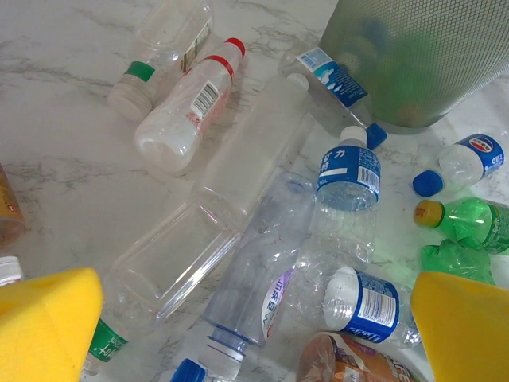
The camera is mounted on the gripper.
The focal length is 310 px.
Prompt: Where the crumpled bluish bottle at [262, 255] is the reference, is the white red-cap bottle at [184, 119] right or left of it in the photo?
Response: Left.

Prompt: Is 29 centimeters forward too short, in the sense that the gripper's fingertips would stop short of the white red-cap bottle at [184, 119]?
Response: Nope.

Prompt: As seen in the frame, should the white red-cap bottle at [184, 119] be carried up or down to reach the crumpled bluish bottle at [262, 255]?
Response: Down.

